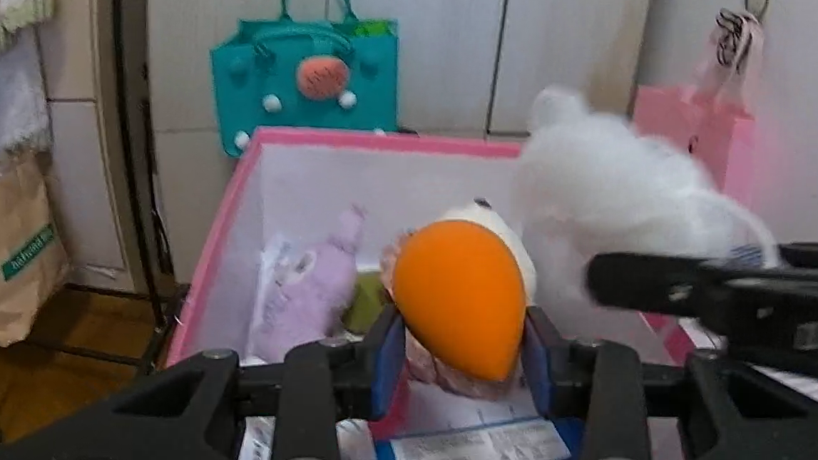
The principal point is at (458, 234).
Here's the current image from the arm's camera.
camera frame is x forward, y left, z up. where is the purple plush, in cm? [28.4, 8.4, -5.6]
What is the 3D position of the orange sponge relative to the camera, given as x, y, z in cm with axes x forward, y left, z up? [14.1, 0.0, -2.4]
